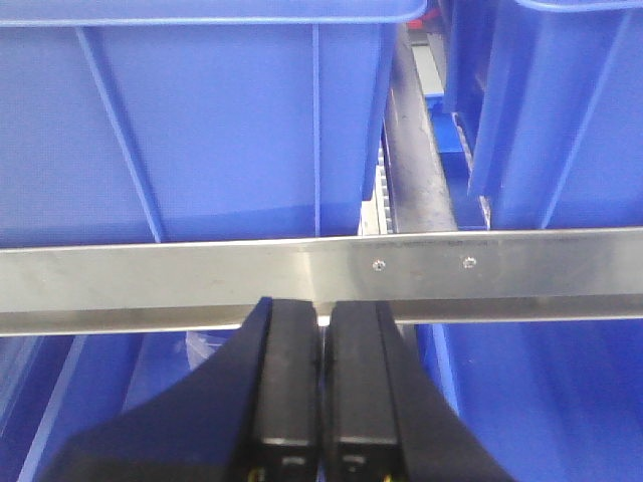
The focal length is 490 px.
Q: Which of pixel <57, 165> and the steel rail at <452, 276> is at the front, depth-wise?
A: pixel <57, 165>
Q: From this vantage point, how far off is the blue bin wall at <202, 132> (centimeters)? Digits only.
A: 25.4
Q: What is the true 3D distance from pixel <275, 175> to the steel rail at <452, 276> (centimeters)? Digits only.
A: 13.4
